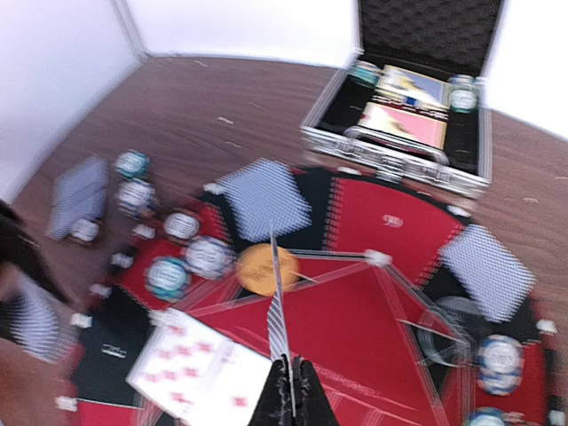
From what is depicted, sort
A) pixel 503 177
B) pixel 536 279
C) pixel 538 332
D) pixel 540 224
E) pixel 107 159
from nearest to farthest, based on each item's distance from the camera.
1. pixel 538 332
2. pixel 536 279
3. pixel 540 224
4. pixel 503 177
5. pixel 107 159

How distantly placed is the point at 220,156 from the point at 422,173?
9.23 inches

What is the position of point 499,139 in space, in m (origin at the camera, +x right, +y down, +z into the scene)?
(0.289, -0.097, 0.335)

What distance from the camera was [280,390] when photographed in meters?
0.07

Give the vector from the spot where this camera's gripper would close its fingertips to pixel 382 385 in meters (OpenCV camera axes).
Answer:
(0.072, 0.083, 0.109)

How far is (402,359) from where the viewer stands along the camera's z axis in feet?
0.69

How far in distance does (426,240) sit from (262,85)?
1.085 ft

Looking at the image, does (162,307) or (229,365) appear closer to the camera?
(229,365)

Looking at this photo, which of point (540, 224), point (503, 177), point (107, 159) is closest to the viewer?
point (540, 224)

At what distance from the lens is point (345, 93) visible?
0.36 metres

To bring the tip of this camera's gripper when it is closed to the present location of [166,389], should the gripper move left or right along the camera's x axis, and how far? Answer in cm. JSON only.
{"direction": "left", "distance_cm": 10.6}

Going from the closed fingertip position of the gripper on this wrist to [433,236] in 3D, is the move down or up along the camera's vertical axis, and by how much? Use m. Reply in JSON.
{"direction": "up", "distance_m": 0.029}

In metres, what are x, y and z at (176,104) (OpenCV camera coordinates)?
(-0.180, -0.170, 0.441)

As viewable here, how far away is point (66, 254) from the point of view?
30.2cm

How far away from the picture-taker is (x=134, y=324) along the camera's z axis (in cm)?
24.7

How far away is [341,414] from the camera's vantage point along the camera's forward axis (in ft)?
0.63

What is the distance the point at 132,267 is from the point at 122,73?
1.640ft

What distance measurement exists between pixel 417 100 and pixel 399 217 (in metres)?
0.17

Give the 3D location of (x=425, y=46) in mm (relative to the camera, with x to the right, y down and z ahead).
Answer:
(201, -240, 366)

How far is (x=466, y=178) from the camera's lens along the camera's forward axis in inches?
10.62

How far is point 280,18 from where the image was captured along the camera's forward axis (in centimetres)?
44.0

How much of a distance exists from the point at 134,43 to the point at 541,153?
2.842ft

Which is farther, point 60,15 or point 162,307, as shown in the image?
point 60,15

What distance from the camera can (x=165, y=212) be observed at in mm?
317

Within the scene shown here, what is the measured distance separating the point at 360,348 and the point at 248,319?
0.10 m

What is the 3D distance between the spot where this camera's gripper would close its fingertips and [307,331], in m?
0.15

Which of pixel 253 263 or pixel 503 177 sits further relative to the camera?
pixel 503 177
